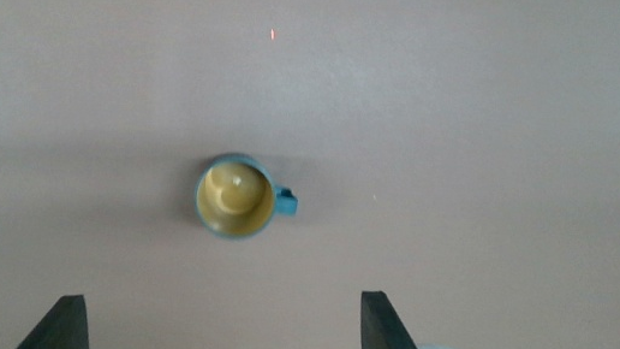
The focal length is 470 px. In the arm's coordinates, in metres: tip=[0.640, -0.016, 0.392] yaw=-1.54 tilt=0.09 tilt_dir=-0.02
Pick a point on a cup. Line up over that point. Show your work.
Cup: pixel (237, 196)
Where the gripper would land: (241, 173)
Offset right in the image ≈ -0.006 m
Offset up in the image ≈ -0.028 m
Image right, in the arm's axes = (cos(yaw), sin(yaw)) = (cos(-1.54), sin(-1.54)) = (0.031, -1.000)
Image up, in the arm's axes = (-sin(yaw), cos(yaw)) = (1.000, 0.031)
Move = offset right × image right + offset up × image up = -0.006 × (0.031, -1.000) + (-0.028) × (1.000, 0.031) = (-0.028, 0.005) m
New position = tip + move = (0.640, -0.016) + (-0.028, 0.005) = (0.612, -0.011) m
Distance to move = √((-0.028)² + 0.005²) = 0.028 m
Already lined up (within 0.02 m)? 0.028 ≥ 0.02, so no
